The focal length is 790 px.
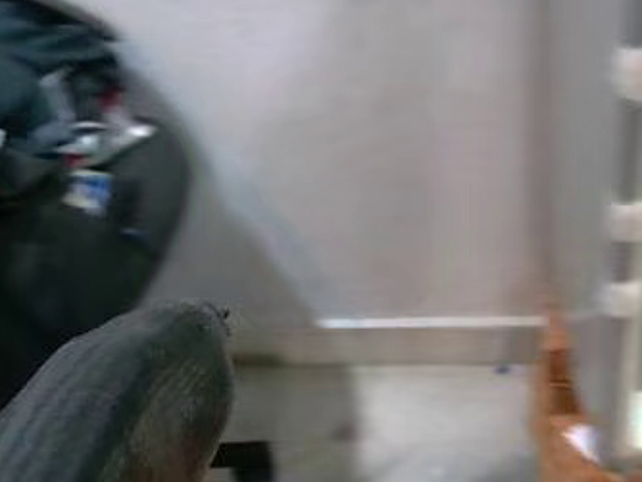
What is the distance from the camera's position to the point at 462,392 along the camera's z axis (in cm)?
114.8

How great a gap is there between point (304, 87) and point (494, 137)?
0.829ft

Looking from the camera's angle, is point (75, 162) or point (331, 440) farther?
point (331, 440)

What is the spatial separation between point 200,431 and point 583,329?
29.84 inches

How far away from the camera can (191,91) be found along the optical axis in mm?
1067

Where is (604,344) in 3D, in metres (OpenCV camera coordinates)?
(0.257, 0.094, 0.682)

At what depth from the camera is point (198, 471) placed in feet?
0.310

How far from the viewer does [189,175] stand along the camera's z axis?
966 mm

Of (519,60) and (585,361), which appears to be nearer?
(585,361)

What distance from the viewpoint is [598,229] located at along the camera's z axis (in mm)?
664

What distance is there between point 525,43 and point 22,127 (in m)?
0.570

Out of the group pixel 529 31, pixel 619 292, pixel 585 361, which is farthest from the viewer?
pixel 529 31

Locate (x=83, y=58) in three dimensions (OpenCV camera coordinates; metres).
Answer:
(-0.259, -0.201, 0.931)

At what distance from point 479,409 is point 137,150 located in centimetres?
58.2

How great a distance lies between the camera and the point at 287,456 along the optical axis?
1.104 metres

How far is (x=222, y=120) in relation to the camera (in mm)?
1079

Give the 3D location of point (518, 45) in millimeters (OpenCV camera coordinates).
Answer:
(240, -238, 948)

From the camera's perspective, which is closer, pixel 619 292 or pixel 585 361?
pixel 619 292

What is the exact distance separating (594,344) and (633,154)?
0.229 m

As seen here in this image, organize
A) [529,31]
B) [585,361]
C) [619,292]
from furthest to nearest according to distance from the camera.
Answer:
1. [529,31]
2. [585,361]
3. [619,292]

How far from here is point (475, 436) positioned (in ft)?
3.503

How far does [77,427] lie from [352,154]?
100.7cm

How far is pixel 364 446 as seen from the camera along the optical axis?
3.585ft
